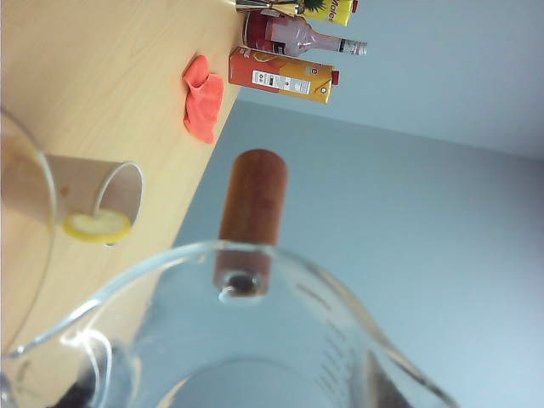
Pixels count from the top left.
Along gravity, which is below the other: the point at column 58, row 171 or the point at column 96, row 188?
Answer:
The point at column 58, row 171
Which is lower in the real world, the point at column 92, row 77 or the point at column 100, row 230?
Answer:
The point at column 92, row 77
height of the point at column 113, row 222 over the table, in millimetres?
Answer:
About 108 mm
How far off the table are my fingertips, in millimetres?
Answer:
About 252 mm
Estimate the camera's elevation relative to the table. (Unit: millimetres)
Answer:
About 263 mm
